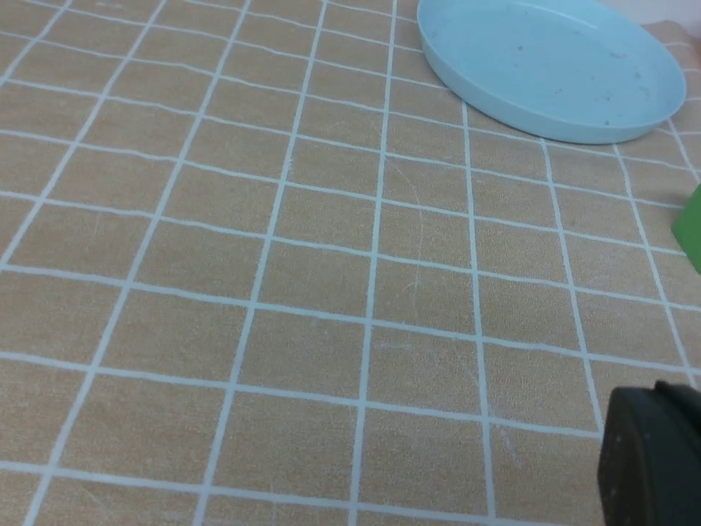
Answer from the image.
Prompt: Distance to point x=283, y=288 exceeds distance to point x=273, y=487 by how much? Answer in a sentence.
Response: I'd say 6 cm.

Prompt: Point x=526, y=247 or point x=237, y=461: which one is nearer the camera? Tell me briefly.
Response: Should be point x=237, y=461.

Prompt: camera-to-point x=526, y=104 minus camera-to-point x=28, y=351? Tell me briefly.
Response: 17 cm more distance.

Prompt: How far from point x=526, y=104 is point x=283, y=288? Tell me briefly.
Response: Around 22 cm.

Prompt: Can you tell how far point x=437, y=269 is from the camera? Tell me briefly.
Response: 30 cm, roughly.

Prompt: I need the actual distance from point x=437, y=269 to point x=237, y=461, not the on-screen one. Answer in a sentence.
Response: I'd say 13 cm.

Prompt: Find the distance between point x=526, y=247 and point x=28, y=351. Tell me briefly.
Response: Roughly 22 cm.

